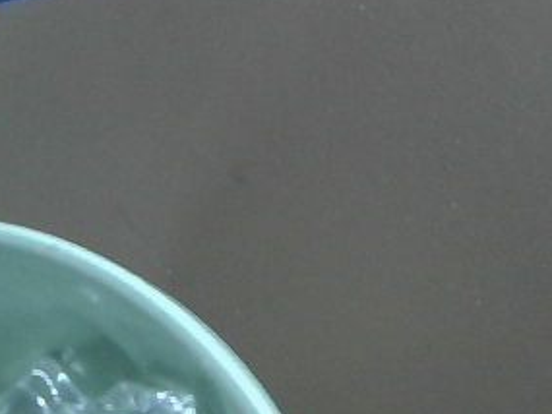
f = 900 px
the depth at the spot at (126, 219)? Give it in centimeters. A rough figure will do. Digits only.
24

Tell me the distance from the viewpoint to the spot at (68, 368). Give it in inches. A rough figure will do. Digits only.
8

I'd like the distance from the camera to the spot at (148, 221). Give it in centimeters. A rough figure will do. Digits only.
24

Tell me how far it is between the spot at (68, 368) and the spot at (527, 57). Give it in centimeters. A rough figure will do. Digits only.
13

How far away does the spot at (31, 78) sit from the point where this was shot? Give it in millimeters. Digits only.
254

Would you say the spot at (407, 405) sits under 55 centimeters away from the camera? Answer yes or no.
yes

